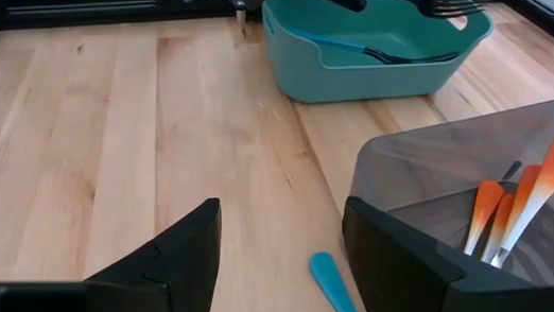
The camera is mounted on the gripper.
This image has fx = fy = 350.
- the blue handle seen at (342,293) lateral displacement relative to the gripper: Right by 5cm
- wrist image vertical delta from the gripper's centerline to the blue handle seen at (342,293): Down by 11cm
- sensor-to-blue handle seen at (342,293) distance: 22cm
